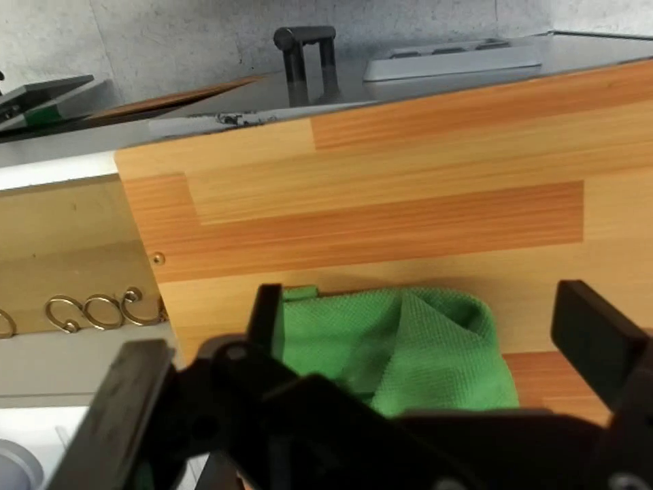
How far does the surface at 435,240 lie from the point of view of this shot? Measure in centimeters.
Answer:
25.0 cm
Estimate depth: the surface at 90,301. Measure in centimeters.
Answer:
42.9 cm
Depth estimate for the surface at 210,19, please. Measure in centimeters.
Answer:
80.9 cm
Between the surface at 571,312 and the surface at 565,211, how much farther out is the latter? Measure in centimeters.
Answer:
8.5 cm
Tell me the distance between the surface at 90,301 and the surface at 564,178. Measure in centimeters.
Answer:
37.8 cm
